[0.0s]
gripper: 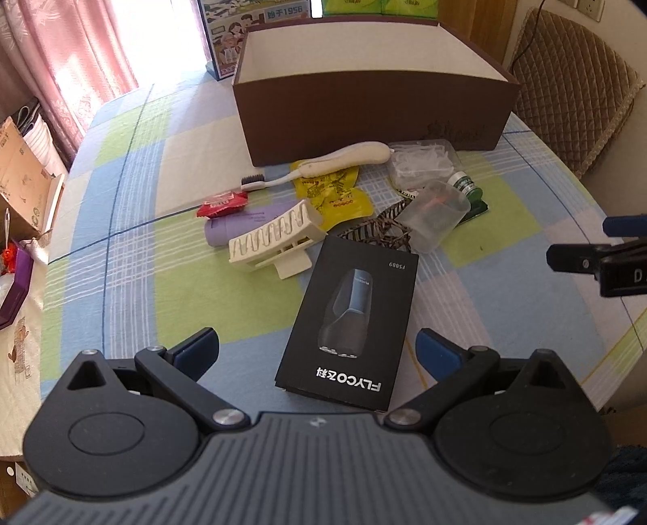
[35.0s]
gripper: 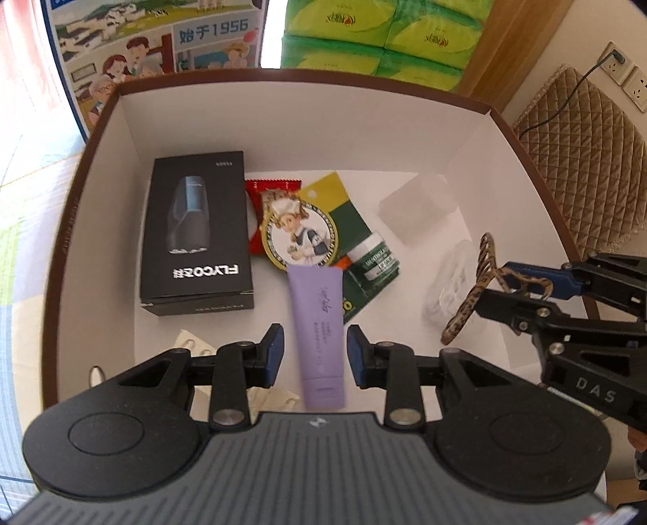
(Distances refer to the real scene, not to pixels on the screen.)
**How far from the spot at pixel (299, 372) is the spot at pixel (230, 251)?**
4.0 inches.

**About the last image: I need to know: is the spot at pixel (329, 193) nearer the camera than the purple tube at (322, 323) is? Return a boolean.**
False

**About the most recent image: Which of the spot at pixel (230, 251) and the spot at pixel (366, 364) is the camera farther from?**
The spot at pixel (230, 251).

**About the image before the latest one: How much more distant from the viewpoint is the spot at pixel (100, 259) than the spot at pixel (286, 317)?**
1.7 inches.

